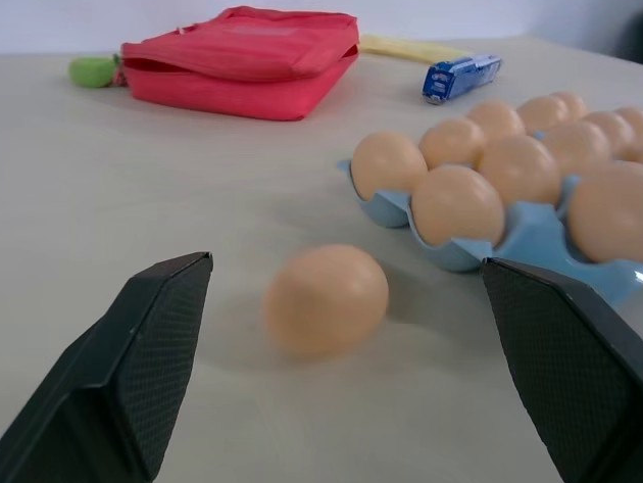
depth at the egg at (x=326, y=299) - 5.4 inches.
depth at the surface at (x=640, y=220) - 6.2 inches.
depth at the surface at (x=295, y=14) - 20.1 inches.
